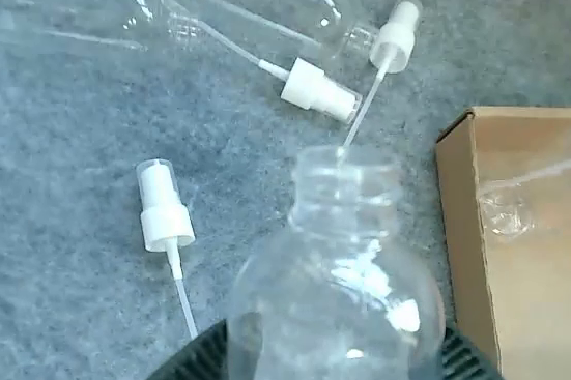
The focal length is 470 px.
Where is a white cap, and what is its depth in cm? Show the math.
Pixel: (310, 90)
Edges: (288, 77), (356, 108)
Apparent span = √((356 − 288)² + (108 − 77)²) = 75 px
Physical span ≈ 4.0 cm
Depth = focal length × physical span / apparent span = 470 × 4.0 / 75 = 25.1 cm
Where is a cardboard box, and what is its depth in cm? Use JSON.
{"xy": [551, 324], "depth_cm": 26.1}
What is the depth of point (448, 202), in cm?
25.6
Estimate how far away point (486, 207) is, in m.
0.269
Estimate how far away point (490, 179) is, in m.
0.274
